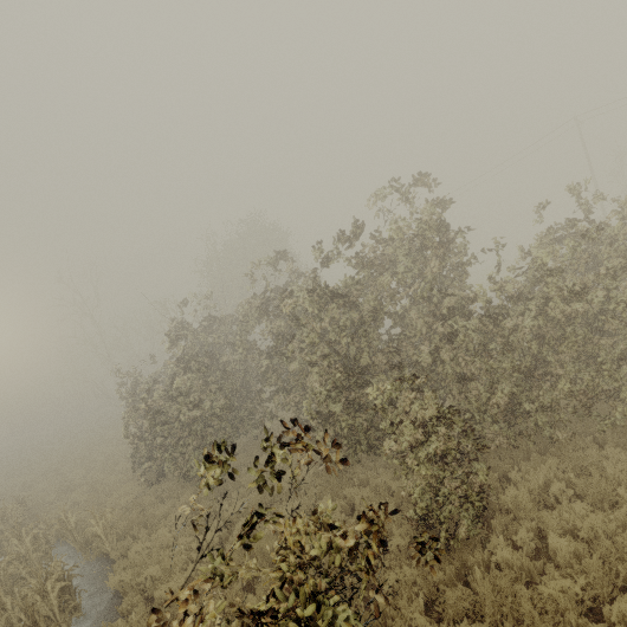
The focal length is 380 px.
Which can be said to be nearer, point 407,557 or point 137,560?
point 407,557

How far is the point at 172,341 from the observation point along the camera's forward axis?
15292 millimetres

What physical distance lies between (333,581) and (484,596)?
4231 millimetres

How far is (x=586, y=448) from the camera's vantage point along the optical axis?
8.09 metres

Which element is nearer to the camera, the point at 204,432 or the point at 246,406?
the point at 204,432

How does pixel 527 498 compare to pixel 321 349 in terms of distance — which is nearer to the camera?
pixel 527 498

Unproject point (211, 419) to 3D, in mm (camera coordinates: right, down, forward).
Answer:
(-3336, 3494, 12699)

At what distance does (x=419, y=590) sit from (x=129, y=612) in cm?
688

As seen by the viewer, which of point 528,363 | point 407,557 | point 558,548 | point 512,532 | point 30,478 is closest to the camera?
point 558,548

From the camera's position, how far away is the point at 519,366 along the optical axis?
28.3 ft

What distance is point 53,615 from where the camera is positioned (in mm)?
8710

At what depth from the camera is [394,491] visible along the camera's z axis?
9.69m

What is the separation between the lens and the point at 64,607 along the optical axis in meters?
9.37

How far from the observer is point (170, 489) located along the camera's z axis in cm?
1393

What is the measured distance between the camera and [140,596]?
8.98 meters

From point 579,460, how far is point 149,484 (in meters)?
14.1

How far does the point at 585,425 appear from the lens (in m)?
8.85

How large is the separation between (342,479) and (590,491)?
559cm

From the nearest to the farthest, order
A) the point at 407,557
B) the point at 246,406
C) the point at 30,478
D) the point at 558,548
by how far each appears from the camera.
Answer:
1. the point at 558,548
2. the point at 407,557
3. the point at 246,406
4. the point at 30,478

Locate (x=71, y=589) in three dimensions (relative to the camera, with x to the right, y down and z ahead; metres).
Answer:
(-5.79, 6.65, 9.50)

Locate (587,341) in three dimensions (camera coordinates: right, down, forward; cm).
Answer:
(624, 64, 834)
